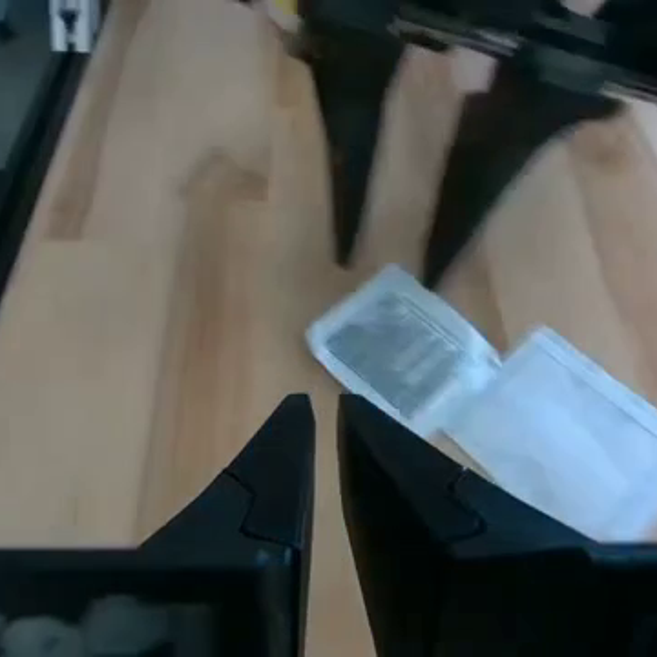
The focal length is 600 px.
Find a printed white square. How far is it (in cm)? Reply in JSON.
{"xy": [402, 347], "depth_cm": 20.9}
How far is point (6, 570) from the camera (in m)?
0.04
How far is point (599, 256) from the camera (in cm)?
23.4
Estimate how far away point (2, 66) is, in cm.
160.9
